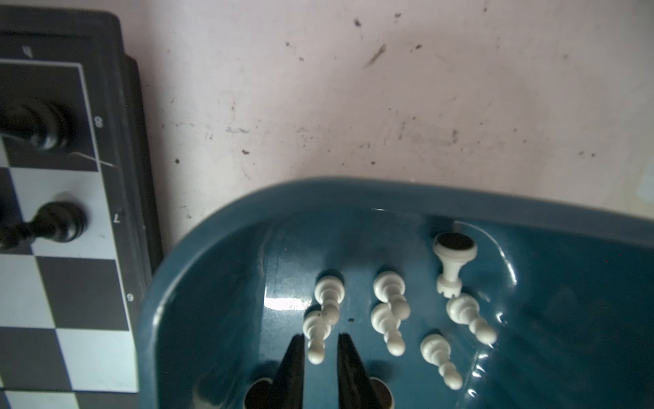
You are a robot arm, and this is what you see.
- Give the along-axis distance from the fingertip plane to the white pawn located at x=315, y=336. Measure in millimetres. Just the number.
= 15
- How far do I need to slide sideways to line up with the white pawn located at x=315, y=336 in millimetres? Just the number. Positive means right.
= -1
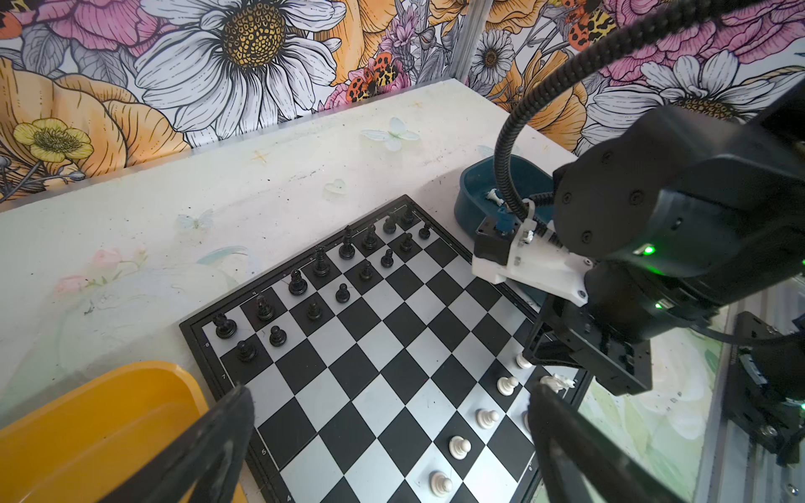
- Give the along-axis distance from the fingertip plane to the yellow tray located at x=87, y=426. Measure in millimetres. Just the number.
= 74
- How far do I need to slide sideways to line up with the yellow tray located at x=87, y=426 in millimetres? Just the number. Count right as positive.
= -228
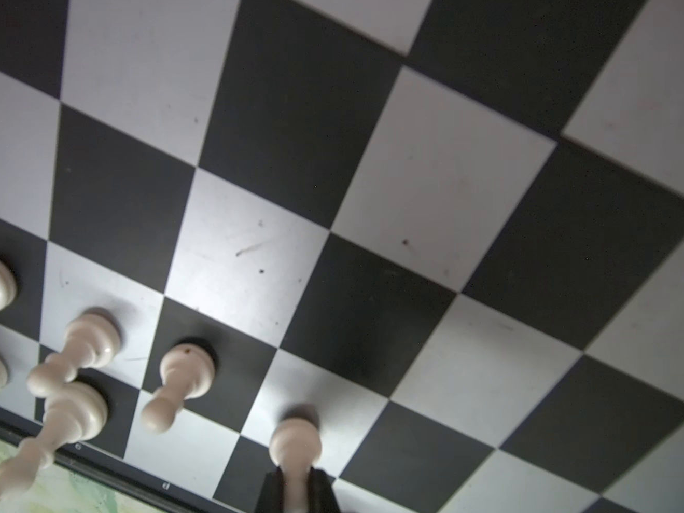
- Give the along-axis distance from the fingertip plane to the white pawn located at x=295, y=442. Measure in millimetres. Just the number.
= 12
